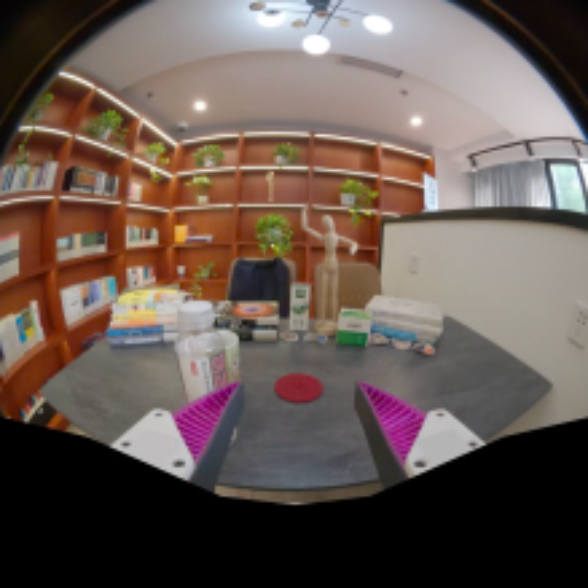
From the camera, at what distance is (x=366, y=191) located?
7.486 ft

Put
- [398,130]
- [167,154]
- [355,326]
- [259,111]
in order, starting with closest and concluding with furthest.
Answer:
[355,326]
[259,111]
[398,130]
[167,154]

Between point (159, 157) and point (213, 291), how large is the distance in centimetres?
174.6

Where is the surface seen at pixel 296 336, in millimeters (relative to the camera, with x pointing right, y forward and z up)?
(7, 626, -116)

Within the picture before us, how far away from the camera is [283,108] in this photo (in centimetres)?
181.2

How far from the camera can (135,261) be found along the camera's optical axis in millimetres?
2023

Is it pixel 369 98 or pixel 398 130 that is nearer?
pixel 369 98

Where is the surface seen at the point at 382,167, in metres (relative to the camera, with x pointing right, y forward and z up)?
(1.072, 2.403, 1.531)

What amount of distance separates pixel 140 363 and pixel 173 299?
0.237 m

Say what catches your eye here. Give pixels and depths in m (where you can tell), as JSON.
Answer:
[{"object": "window", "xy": [565, 186]}, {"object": "slim pale bottle", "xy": [299, 307], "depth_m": 0.651}, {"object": "clear glass", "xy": [208, 358]}, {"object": "pale partition wall", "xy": [506, 275]}, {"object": "brown chair", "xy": [353, 283], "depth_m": 1.257}, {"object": "small green-marked pack", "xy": [353, 326], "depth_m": 0.577}]

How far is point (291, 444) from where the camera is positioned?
27.2cm

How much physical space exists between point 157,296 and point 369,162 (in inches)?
107.62

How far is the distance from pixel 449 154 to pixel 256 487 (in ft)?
11.340

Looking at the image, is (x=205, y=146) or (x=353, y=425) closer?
(x=353, y=425)

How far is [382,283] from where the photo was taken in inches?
60.37

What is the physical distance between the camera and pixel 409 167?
94.54 inches

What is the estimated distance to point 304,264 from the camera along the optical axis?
8.939 ft

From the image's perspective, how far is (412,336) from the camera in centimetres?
58.4
